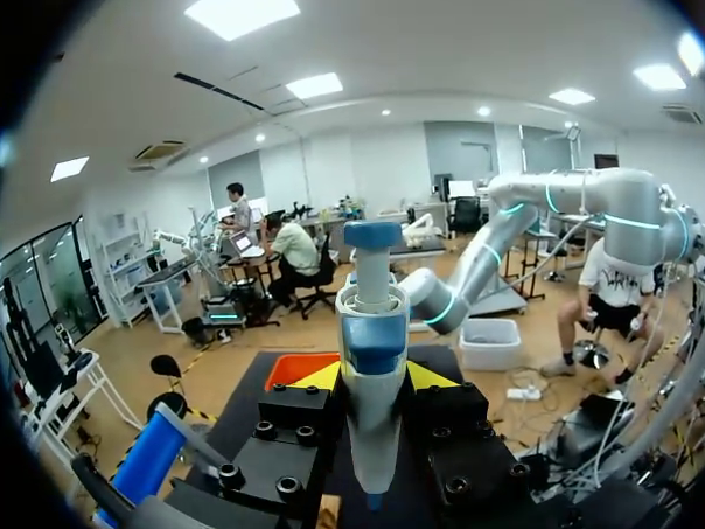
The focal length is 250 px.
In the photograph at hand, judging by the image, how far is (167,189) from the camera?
4.185 meters

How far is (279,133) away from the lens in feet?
13.577

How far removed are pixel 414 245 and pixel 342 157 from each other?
12.378 feet

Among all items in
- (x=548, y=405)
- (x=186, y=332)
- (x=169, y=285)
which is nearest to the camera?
(x=548, y=405)

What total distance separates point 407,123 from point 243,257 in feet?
14.011

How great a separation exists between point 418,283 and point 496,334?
143.9 cm

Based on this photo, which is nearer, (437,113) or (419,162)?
(437,113)

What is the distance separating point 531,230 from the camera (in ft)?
6.627

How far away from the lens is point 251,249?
2.665 metres

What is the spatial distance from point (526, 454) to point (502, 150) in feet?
19.115

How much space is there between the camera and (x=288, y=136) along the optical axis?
446.9cm

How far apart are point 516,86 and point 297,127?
12.344ft

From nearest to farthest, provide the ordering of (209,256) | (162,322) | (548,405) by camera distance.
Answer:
(548,405) → (209,256) → (162,322)

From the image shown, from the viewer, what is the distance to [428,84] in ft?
8.735

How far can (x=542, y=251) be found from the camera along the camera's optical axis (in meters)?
3.091

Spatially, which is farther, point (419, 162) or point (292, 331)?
point (419, 162)

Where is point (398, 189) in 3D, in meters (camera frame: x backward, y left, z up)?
(-5.016, -0.958, 1.586)

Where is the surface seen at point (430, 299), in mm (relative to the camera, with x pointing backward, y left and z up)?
(-532, -173, -78)

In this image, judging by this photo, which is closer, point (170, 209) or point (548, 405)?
point (548, 405)

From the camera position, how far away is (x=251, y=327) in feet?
8.360

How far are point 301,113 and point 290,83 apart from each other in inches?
42.63

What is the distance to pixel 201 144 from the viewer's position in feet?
11.042

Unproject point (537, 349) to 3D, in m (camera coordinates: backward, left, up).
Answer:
(-1.463, -1.441, -0.669)
